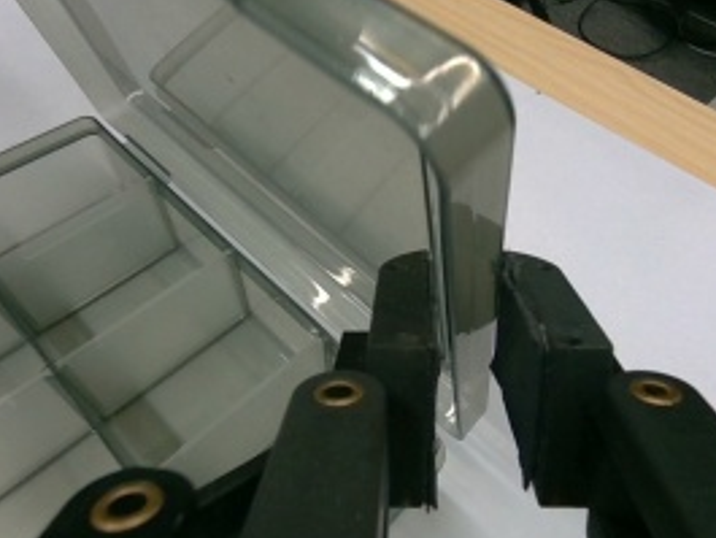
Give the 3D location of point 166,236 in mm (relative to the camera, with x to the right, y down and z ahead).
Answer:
(-78, -13, 249)

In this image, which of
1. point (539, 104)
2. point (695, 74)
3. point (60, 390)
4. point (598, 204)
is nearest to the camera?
point (60, 390)

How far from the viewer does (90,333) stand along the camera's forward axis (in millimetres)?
235

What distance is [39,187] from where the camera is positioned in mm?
249

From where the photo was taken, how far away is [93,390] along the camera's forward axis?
0.648ft

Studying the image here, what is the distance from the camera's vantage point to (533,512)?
19.2 centimetres

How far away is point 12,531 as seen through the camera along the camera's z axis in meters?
0.193

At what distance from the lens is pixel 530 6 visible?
1.594 m

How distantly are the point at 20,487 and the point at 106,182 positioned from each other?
12.8 centimetres

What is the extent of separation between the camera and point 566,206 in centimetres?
27.4

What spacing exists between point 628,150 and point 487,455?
0.608ft

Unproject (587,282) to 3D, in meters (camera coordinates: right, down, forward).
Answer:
(0.100, 0.006, 0.247)

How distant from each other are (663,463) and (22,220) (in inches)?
10.18

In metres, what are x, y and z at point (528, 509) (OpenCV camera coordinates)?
(0.057, 0.081, 0.192)

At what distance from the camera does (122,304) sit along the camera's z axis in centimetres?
24.3

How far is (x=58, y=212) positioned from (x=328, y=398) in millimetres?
230

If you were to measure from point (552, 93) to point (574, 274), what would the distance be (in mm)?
163

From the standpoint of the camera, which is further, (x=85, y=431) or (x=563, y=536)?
(x=85, y=431)

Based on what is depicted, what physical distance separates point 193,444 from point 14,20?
12.49 inches

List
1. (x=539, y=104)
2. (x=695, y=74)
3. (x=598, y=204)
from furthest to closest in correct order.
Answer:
(x=695, y=74) > (x=539, y=104) > (x=598, y=204)

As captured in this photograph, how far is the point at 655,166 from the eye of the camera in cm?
28.9

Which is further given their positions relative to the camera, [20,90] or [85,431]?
[20,90]

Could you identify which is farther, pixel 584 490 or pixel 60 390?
pixel 60 390
